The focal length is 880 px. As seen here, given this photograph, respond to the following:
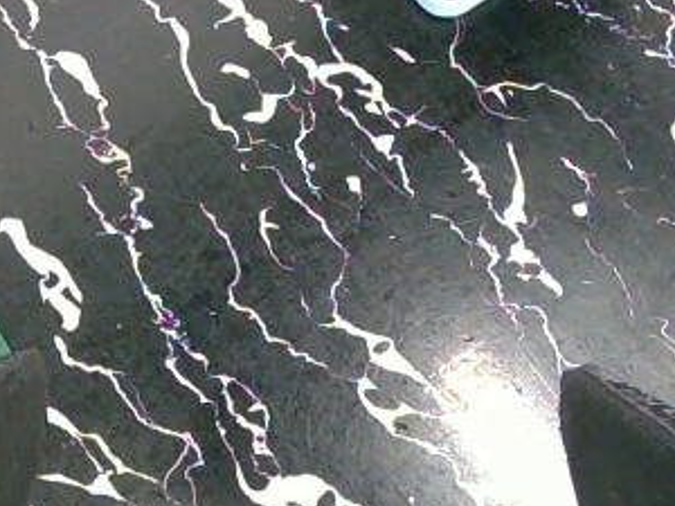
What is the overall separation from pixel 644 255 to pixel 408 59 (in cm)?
12.3

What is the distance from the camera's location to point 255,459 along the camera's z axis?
0.33 metres

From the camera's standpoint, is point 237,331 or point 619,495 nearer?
point 619,495

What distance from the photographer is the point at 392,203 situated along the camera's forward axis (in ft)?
1.15

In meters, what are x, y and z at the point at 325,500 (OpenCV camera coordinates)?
(-0.005, 0.092, 0.323)

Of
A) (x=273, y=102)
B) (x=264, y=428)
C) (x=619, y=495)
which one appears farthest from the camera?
(x=273, y=102)

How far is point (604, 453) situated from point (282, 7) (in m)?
0.28

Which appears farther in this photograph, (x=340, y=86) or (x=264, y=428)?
(x=340, y=86)

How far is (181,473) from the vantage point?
1.059ft

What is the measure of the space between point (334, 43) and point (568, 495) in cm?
20.1

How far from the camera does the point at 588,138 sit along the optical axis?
35.9cm

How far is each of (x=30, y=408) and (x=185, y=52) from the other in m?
0.25

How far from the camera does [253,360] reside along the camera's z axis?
333 mm

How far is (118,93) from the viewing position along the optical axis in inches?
14.03

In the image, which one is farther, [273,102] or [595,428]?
[273,102]

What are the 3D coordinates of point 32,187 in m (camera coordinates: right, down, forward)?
(-0.121, -0.026, 0.346)

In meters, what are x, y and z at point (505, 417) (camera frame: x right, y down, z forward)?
(0.063, 0.062, 0.332)

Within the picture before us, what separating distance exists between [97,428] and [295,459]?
7.5 centimetres

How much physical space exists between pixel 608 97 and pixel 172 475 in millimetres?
230

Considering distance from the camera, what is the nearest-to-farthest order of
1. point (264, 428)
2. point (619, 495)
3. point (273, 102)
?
point (619, 495) → point (264, 428) → point (273, 102)

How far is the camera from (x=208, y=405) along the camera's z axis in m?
0.33

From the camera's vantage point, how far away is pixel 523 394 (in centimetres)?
33.4

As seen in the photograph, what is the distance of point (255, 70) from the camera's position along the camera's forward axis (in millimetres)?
361
